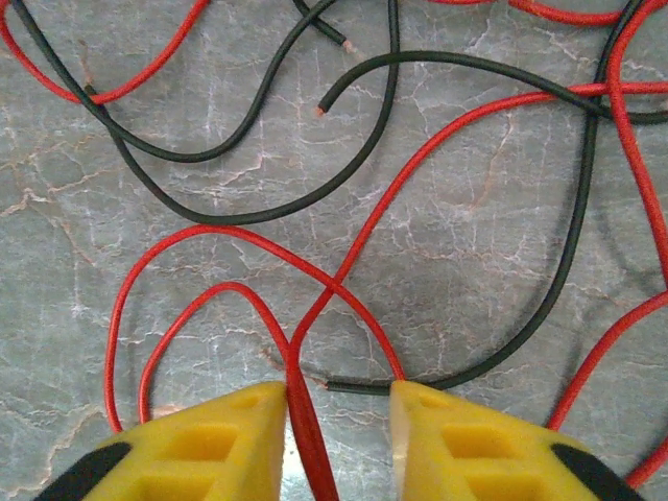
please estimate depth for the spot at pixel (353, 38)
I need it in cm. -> ~14.3cm.
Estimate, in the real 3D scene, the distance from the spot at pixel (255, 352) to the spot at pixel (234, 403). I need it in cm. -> ~7.3cm.
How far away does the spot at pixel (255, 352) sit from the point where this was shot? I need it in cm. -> ~15.1cm.
